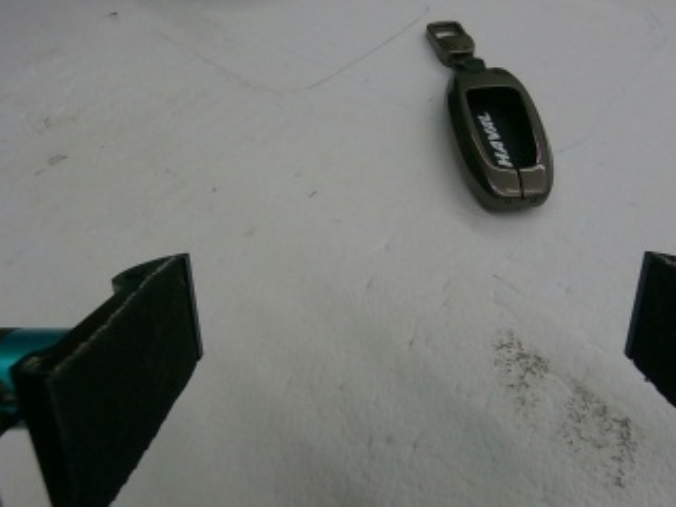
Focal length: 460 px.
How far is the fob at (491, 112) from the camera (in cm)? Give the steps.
Actual size ≈ 3.5 cm
Edges: (452, 123), (530, 102)
Size in the image = √((530 − 452)² + (123 − 102)²) = 81 px
Depth = focal length × actual size / size in the image = 460 × 3.5 / 81 = 19.9 cm
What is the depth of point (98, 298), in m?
0.17
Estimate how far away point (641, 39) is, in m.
0.27
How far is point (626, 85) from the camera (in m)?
0.24
